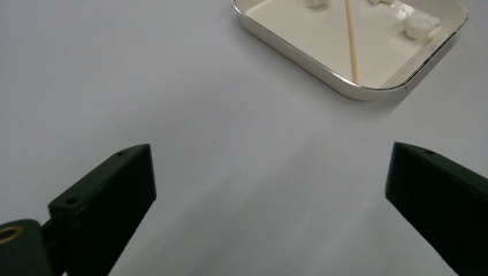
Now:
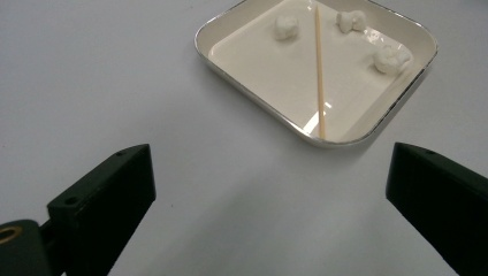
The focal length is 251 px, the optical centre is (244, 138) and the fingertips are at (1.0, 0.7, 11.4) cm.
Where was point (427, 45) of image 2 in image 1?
[457, 12]
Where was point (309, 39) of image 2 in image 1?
[339, 8]
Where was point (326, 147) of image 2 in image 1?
[359, 98]
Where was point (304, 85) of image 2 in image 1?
[337, 46]
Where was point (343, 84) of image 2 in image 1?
[374, 47]
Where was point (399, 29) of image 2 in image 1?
[428, 1]
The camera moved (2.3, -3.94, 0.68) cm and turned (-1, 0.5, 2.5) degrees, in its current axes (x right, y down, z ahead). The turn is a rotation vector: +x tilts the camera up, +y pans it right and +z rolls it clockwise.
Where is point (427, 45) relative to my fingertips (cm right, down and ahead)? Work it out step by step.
Same point in image 1: (457, 12)
Lens distortion: small
With the camera's turn undone = (457, 12) rotated by (1, -0.5, -2.5) degrees = (449, -2)
Disparity in y = -2 − 45 = -47 px
Pixels from centre = -2 − 138 = -140 px
Depth = (focal length × move down − pixels from centre × move ahead) / disparity = (251 × (-3.94) − (-140) × 0.68) / (-47) = (-988.94 − (-95.2)) / (-47) = -893.74 / (-47) = 19.0 cm
Right of the camera ≈ 14.1 cm
Down from the camera ≈ -7.1 cm
From the fingertips = (right, down, depth) − fingertips = (14.1, -7.1, 19.0) − (1.0, 0.7, 11.4) = (13.1, -7.8, 7.6) cm
Between the fingers? no
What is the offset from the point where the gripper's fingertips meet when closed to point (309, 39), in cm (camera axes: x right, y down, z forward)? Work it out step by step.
Same point in image 1: (339, 8)
Lens distortion: small
With the camera's turn undone = (339, 8) rotated by (1, -0.5, -2.5) degrees = (332, -1)
Disparity in y = -1 − 39 = -40 px
Pixels from centre = -1 − 138 = -139 px
Depth = (focal length × move down − pixels from centre × move ahead) / disparity = (251 × (-3.94) − (-139) × 0.68) / (-40) = (-988.94 − (-94.52)) / (-40) = -894.42 / (-40) = 22.4 cm
Right of the camera = (x − centre x) × depth / focal length = (309 − 244) × 22.4 / 251 = 5.8 cm
Down from the camera = (y − centre y) × depth / focal length = (39 − 138) × 22.4 / 251 = -8.8 cm
From the fingertips = (right, down, depth) − fingertips = (5.8, -8.8, 22.4) − (1.0, 0.7, 11.4) = (4.8, -9.5, 11.0) cm
Between the fingers? no
